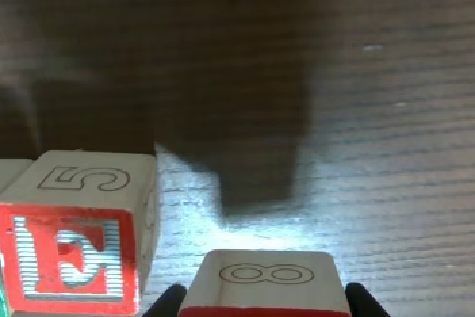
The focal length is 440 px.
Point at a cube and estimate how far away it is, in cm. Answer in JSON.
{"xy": [73, 210], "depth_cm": 9.2}
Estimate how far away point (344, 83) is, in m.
0.12
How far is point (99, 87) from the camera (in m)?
0.11
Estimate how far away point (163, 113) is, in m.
0.12
